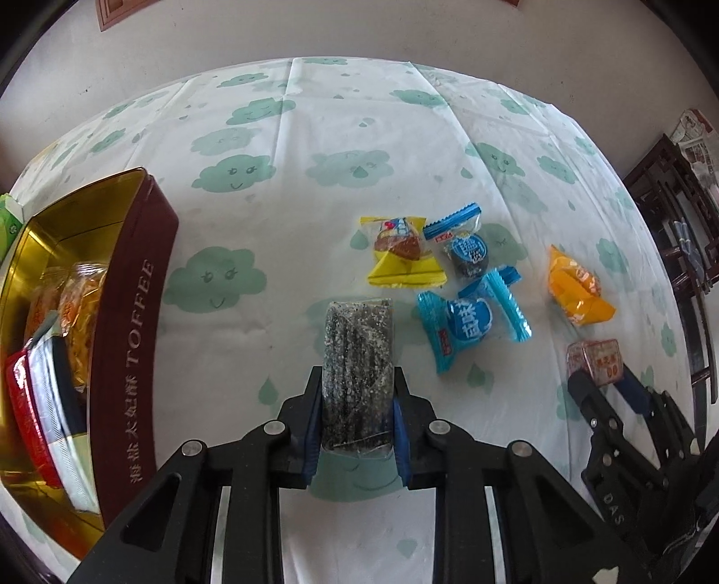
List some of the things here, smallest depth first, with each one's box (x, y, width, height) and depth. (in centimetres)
- white and blue packet: [417, 268, 115, 106], 13.1 cm
- orange wrapped candy: [548, 245, 68, 80], 13.6 cm
- yellow wrapped candy: [360, 217, 87, 71], 13.9 cm
- white and blue packet: [423, 203, 66, 80], 15.8 cm

